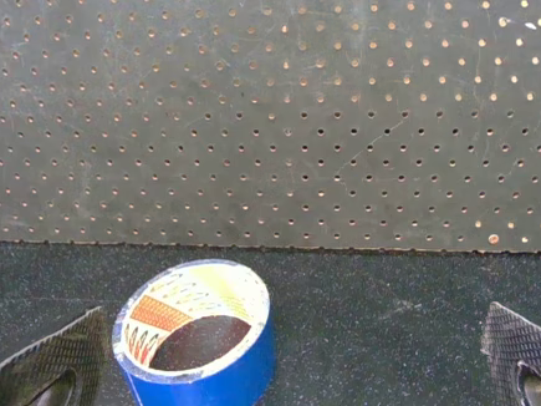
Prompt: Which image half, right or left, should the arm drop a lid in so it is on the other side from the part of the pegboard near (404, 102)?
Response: left

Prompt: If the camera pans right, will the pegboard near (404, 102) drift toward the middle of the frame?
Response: yes

